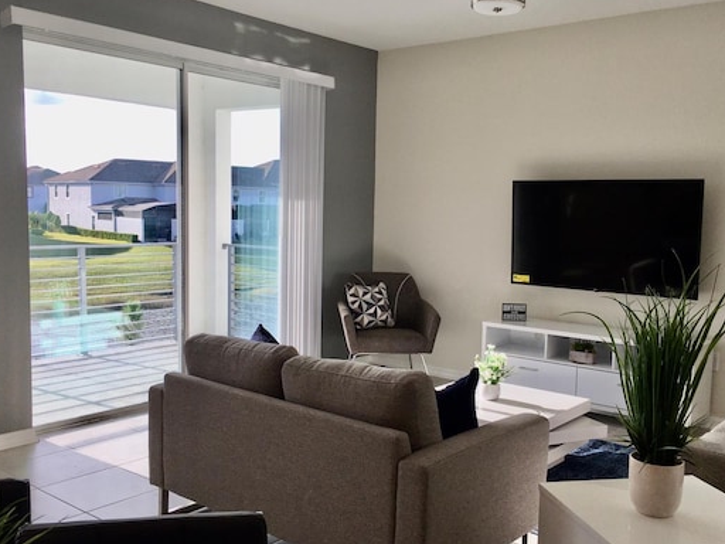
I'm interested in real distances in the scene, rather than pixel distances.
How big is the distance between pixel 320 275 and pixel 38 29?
9.23 feet

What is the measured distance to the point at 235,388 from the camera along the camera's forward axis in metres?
3.00

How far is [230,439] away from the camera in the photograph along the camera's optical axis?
2948 mm

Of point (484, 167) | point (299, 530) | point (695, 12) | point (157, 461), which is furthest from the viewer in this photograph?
point (484, 167)

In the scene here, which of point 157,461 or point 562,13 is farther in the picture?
point 562,13

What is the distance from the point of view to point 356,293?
20.2ft

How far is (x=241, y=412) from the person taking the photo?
2893mm

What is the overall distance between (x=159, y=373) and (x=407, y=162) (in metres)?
2.71

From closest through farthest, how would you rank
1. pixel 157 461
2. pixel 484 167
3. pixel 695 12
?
pixel 157 461 → pixel 695 12 → pixel 484 167

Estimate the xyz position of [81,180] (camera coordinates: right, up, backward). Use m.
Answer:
(-1.73, 0.56, -4.86)

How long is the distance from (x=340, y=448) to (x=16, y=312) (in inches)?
106

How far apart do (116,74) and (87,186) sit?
0.73 meters

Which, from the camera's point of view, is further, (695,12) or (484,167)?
(484,167)

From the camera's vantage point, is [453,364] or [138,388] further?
[453,364]

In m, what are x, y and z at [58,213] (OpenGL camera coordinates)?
(-1.83, 0.35, -4.74)

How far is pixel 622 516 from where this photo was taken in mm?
2188

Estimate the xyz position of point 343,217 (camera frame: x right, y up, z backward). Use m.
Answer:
(-0.16, 0.46, -6.61)

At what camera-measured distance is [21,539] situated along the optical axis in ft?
5.40

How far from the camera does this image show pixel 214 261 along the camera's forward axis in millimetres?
5769

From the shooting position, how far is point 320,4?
17.4ft

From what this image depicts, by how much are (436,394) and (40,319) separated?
9.65 ft

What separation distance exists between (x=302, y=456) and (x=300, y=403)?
0.20 m

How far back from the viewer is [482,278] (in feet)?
20.5
